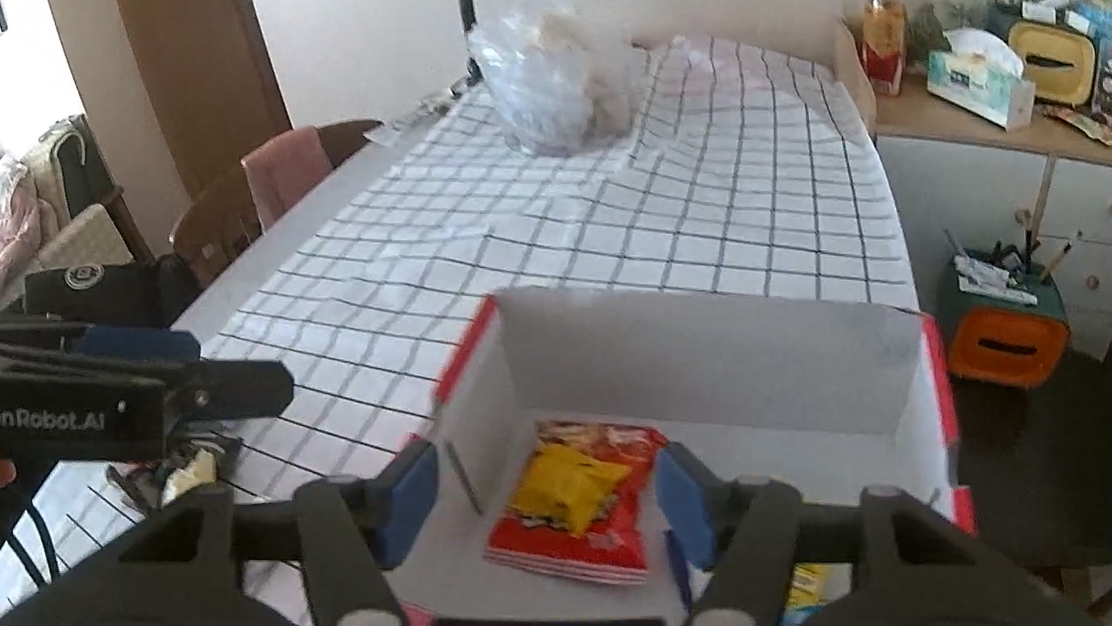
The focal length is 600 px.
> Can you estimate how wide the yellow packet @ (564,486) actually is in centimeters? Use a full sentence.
A grasp on the yellow packet @ (564,486) requires a jaw opening of about 5.0 cm.
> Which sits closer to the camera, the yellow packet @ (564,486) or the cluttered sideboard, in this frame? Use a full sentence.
Out of the yellow packet @ (564,486) and the cluttered sideboard, closest to the camera is the yellow packet.
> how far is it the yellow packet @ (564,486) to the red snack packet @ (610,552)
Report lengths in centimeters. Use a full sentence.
As the crow flies, the yellow packet @ (564,486) to the red snack packet @ (610,552) is 4.7 cm.
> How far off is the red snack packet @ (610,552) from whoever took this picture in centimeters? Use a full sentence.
In camera coordinates, the red snack packet @ (610,552) has a depth of 32.5 cm.
